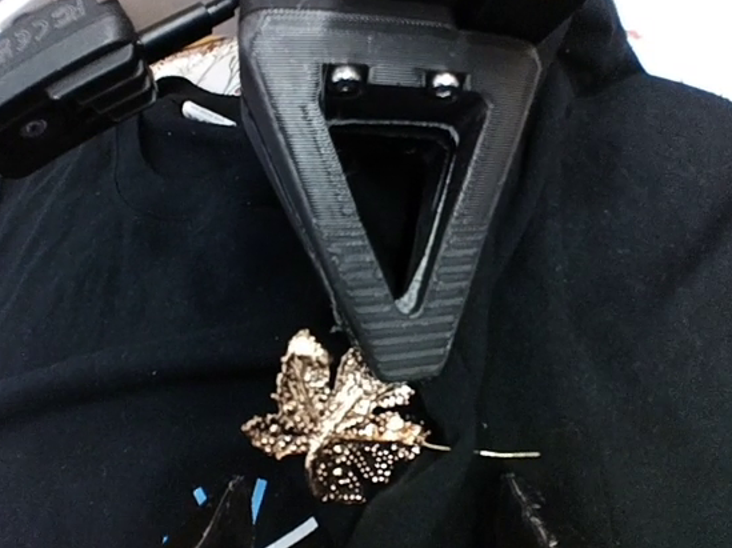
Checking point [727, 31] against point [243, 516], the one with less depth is point [243, 516].
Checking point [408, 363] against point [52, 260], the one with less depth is point [408, 363].
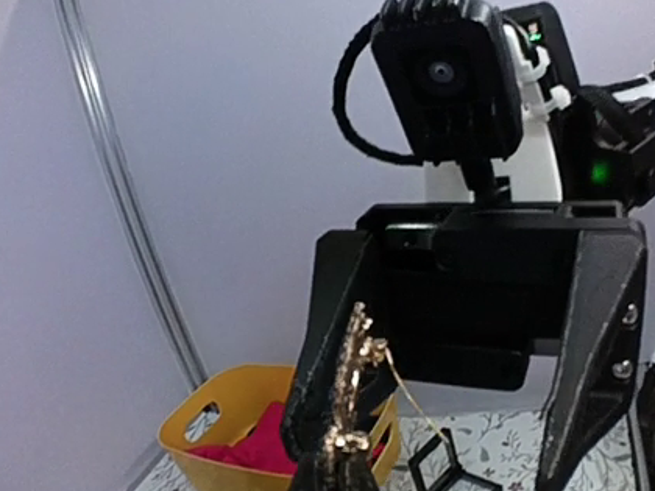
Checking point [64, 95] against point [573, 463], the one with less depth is point [573, 463].
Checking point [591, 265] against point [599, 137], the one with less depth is point [591, 265].
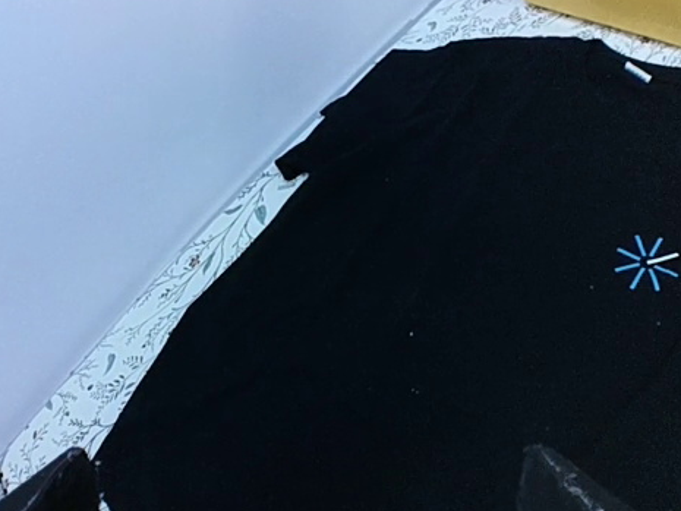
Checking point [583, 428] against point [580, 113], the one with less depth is point [583, 428].
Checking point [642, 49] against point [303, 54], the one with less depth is point [642, 49].
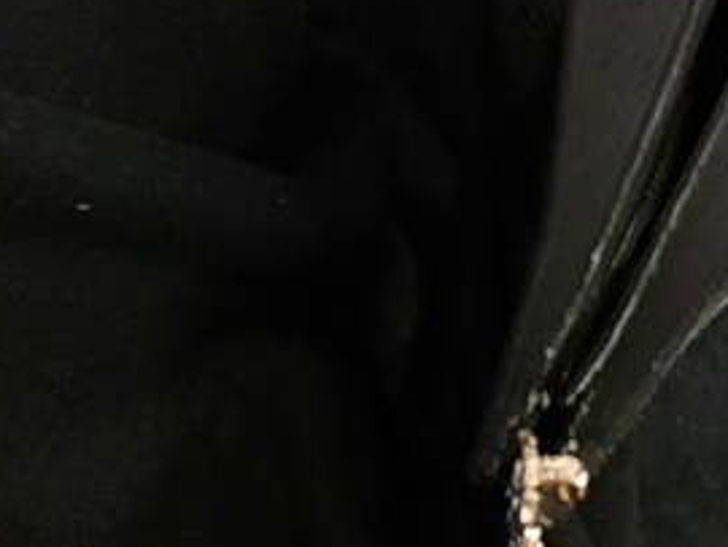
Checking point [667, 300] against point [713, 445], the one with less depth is point [667, 300].
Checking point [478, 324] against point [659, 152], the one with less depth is point [659, 152].
